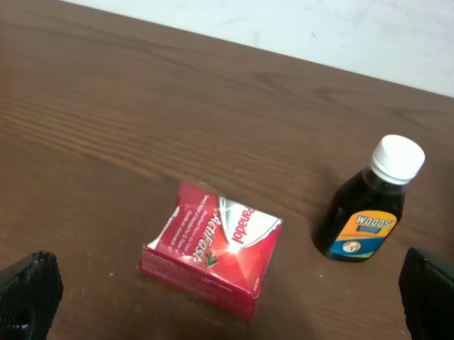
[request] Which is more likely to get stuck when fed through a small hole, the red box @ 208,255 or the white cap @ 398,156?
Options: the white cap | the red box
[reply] the red box
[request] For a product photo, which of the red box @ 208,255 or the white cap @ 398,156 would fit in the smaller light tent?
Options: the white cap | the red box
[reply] the white cap
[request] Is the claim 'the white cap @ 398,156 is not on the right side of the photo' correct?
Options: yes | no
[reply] no
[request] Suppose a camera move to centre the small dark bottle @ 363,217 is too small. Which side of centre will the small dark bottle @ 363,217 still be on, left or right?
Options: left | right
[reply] right
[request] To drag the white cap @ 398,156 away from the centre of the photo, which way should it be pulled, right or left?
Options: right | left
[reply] right
